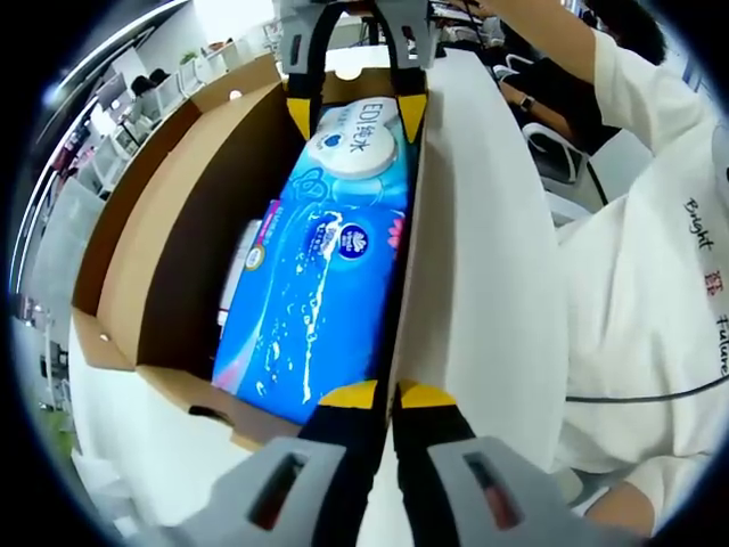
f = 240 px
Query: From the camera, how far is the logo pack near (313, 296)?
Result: about 12.2 cm
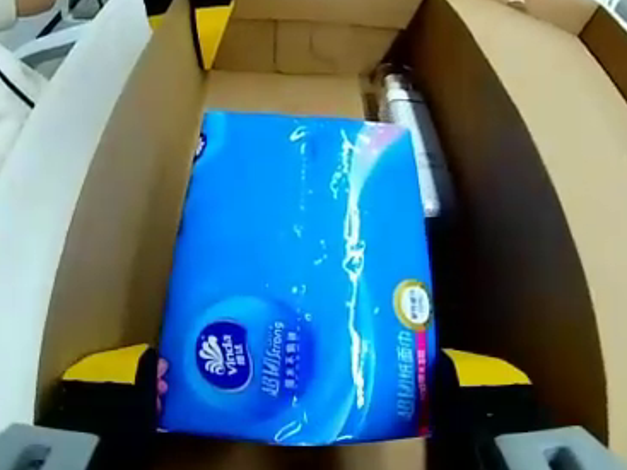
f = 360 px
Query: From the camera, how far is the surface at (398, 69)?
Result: about 22.6 cm
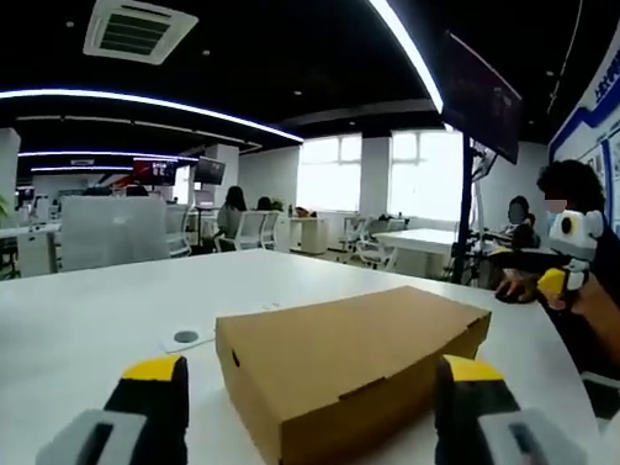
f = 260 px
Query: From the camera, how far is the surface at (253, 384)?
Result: about 15.1 cm
